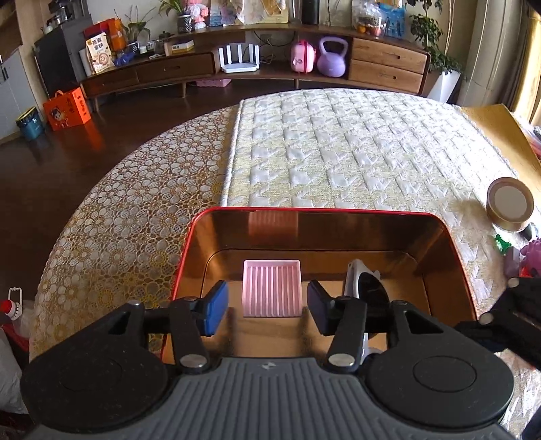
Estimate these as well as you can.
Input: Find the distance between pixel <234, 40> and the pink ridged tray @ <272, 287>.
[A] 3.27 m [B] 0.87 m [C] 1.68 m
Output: C
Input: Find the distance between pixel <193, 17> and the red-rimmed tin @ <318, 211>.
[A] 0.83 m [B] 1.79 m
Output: B
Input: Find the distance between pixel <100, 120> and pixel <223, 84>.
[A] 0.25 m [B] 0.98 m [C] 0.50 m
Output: B
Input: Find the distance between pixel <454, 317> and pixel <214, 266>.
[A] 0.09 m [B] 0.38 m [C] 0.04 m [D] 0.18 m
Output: D
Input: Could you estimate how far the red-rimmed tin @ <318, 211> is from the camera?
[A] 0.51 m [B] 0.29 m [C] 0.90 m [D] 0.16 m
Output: D
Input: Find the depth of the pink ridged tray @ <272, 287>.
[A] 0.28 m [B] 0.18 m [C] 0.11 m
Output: B
